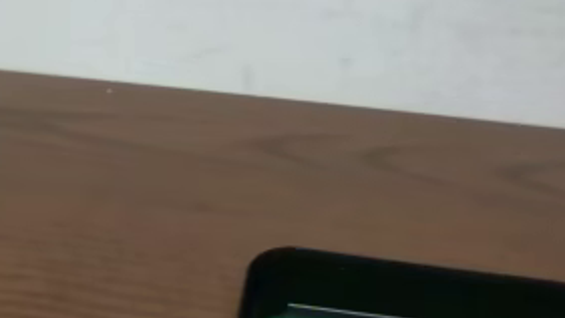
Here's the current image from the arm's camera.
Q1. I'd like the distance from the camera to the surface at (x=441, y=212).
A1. Approximately 0.460 meters.

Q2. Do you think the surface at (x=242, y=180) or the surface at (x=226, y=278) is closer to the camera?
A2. Looks like the surface at (x=226, y=278).

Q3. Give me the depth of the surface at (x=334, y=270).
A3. It's about 0.342 meters away.

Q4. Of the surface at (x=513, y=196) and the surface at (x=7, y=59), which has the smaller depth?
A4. Looks like the surface at (x=513, y=196).

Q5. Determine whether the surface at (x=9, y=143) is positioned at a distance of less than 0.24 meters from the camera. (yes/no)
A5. No.

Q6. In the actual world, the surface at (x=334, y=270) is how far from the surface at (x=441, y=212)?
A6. They're about 0.146 meters apart.

